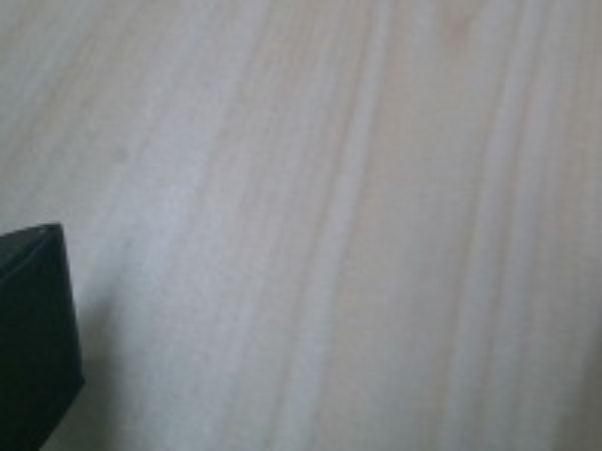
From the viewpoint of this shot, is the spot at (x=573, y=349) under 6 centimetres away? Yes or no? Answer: no
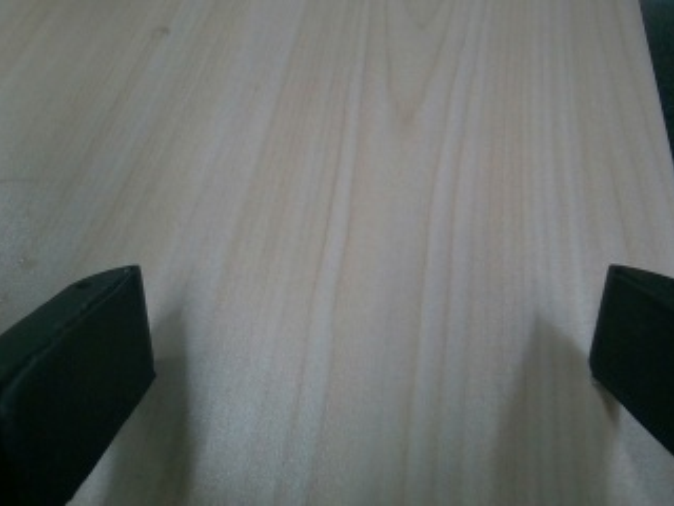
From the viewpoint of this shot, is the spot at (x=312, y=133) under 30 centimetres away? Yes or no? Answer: yes
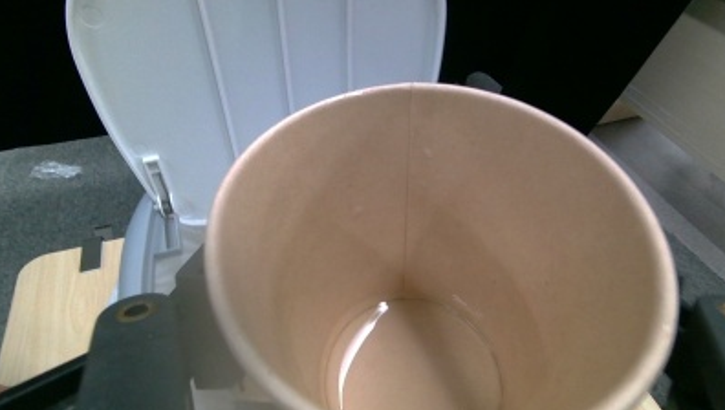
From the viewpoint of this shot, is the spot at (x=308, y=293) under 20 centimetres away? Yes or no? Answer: yes
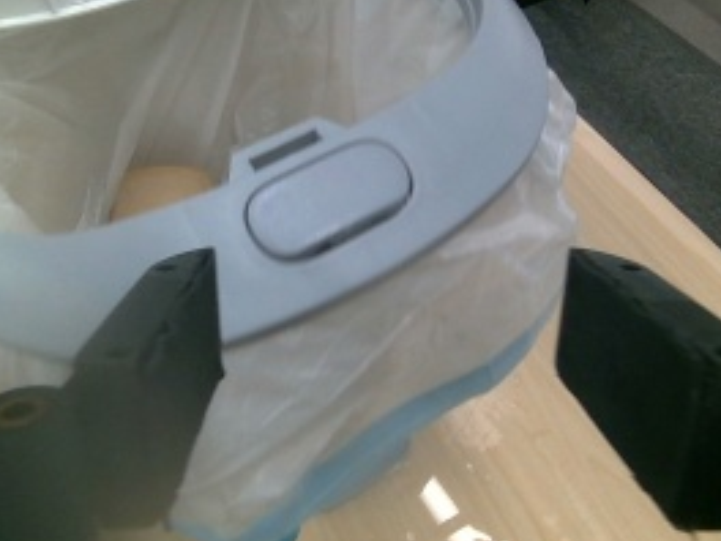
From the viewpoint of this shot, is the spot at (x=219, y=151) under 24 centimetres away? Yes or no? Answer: no
